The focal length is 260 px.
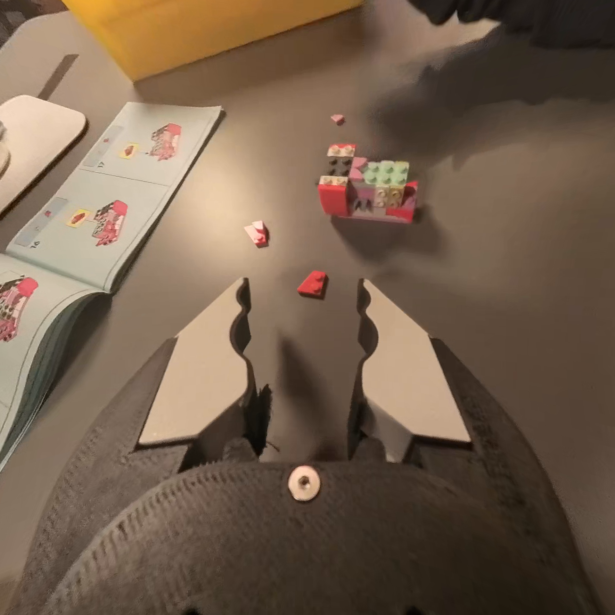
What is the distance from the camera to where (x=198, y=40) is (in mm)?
266

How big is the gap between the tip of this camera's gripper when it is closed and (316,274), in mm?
17

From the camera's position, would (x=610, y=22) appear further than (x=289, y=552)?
Yes

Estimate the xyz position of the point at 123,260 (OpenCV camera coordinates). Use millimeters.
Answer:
(-141, -36, 198)

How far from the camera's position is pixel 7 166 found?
27.0cm

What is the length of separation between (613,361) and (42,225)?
0.412 metres

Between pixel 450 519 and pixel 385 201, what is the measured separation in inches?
5.99

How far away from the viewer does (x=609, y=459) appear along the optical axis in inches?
4.53

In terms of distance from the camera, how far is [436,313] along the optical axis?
15.0cm

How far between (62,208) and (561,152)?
0.397 metres

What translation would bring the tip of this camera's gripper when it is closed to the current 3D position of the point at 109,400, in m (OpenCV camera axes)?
(-0.127, 0.075, 0.014)

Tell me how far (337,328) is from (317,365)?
0.082ft

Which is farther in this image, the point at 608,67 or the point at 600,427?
the point at 608,67

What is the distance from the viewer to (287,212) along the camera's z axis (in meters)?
0.193

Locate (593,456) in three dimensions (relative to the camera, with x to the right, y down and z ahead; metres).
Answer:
(0.129, 0.067, 0.116)

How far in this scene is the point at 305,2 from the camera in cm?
25.3

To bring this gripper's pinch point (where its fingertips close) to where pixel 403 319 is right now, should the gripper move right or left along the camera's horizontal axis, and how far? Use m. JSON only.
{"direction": "right", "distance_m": 0.038}

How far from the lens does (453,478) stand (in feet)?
0.179

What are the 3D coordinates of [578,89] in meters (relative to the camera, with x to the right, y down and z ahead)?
(0.195, -0.157, 0.186)

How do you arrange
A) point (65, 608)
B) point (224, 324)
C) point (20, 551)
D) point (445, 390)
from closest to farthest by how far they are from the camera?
point (65, 608)
point (445, 390)
point (224, 324)
point (20, 551)

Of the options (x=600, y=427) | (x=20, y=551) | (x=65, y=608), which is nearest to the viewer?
(x=65, y=608)

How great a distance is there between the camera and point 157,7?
9.34 inches

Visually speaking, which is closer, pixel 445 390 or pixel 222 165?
pixel 445 390

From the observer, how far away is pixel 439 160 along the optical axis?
0.186m

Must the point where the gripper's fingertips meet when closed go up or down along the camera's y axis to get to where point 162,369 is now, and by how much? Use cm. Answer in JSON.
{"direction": "down", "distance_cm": 3.4}

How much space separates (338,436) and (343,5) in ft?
1.291

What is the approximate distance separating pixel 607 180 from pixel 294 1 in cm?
30.9
